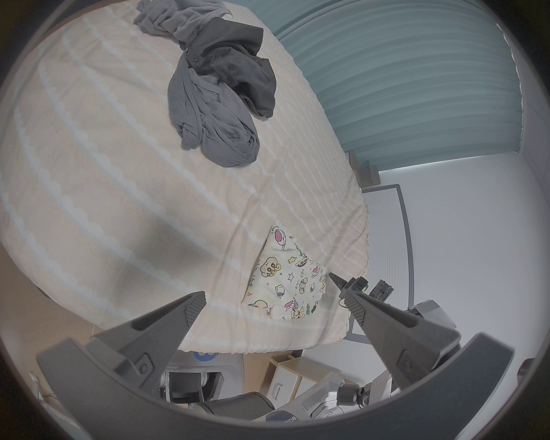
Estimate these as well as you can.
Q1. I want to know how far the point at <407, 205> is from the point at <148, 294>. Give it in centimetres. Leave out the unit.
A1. 175.6

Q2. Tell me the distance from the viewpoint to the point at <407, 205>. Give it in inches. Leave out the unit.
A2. 44.2

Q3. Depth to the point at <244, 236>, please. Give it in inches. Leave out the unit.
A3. 12.0

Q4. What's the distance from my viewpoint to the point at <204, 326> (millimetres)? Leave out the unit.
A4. 213

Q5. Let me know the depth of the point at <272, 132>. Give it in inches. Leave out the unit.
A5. 16.6

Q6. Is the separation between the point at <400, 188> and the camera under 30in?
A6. no

